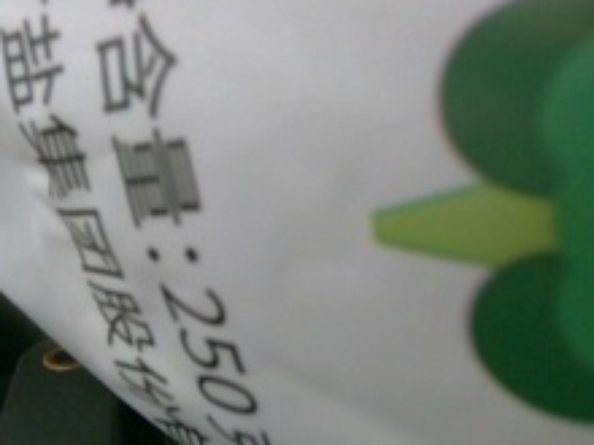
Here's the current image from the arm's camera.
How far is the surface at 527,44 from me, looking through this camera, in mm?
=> It's 40 millimeters away.
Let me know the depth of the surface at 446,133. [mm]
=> The depth is 43 millimeters.
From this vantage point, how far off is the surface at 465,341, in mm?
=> Estimated at 48 millimeters.
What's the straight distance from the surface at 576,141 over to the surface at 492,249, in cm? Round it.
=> ~1 centimeter
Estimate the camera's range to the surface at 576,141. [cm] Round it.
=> Depth: 4 centimeters.
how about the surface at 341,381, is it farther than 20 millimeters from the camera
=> yep
